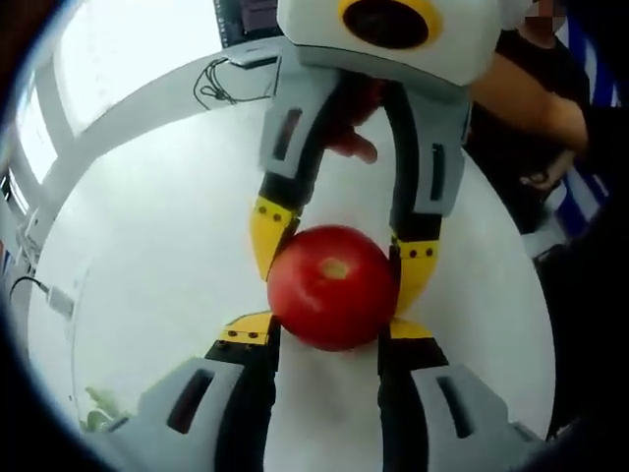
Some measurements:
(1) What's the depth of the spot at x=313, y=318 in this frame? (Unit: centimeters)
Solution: 8.6
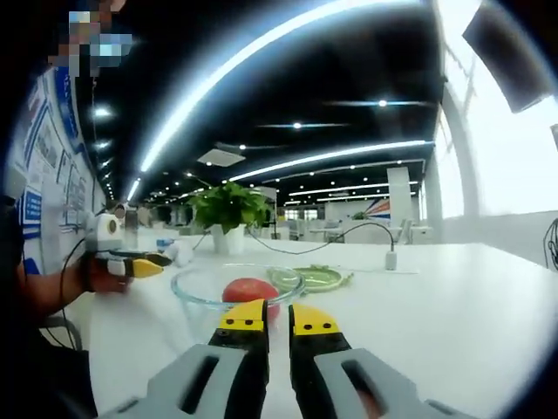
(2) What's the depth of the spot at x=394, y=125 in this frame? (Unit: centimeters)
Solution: 302.6
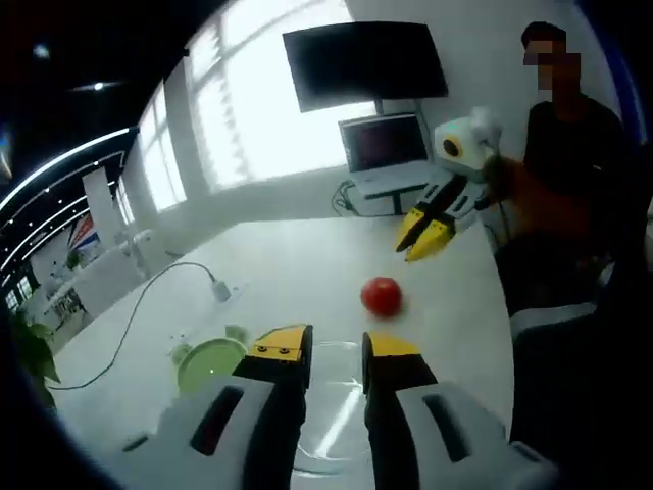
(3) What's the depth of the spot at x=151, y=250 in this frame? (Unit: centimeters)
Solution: 200.5
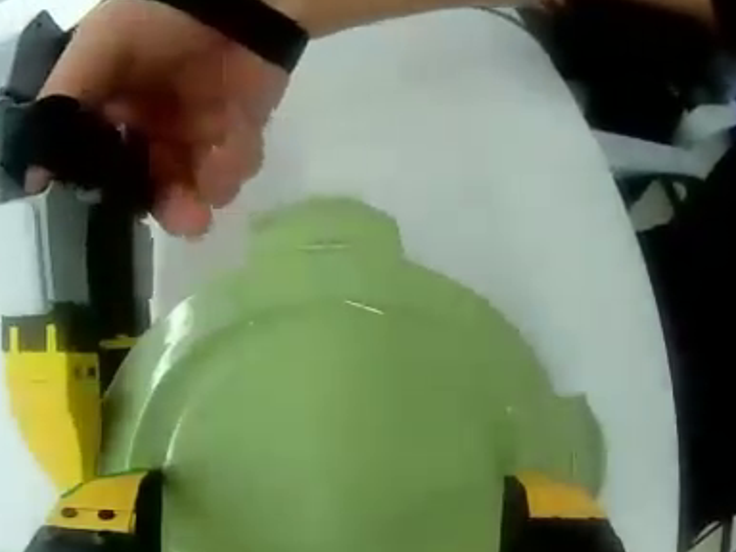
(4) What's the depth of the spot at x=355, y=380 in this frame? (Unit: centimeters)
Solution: 11.9
